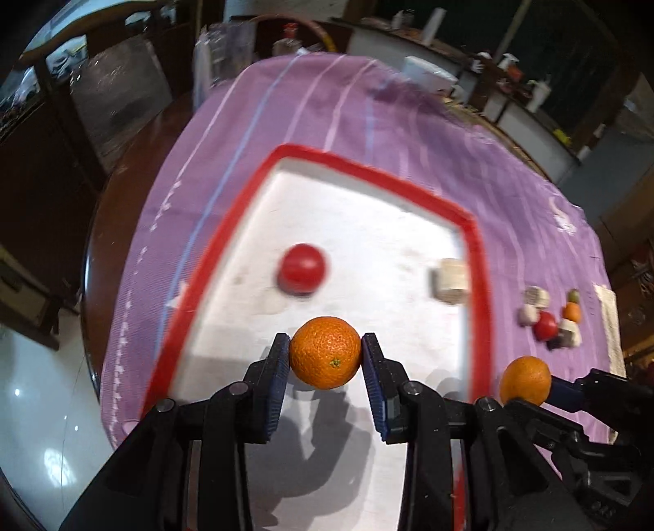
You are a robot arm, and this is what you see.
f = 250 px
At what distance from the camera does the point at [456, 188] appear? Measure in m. 0.276
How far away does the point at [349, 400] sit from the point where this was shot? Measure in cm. 14.4
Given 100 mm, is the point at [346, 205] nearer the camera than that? no
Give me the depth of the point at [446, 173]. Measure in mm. 284
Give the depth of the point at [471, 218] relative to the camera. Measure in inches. 8.3
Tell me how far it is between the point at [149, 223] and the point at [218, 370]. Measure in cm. 13.3
